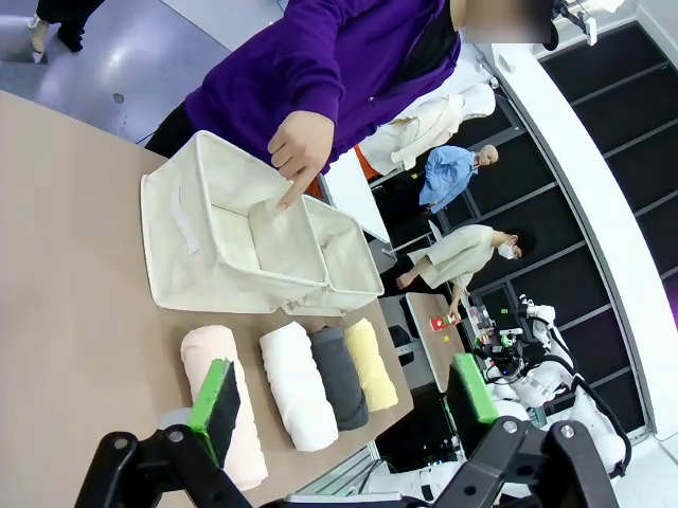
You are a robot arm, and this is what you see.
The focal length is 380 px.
Compute the depth of the peach towel at [207, 343] in camera coordinates. Tell me briefly.
Maybe 0.45 meters.
Tell me the distance between the camera and the white towel at [298, 386]. Tell me briefly.
Approximately 0.58 meters.
Which is at a greater distance from the camera, the spot at pixel [63, 332] or the spot at pixel [201, 51]? Tell me briefly.
My answer is the spot at pixel [201, 51].
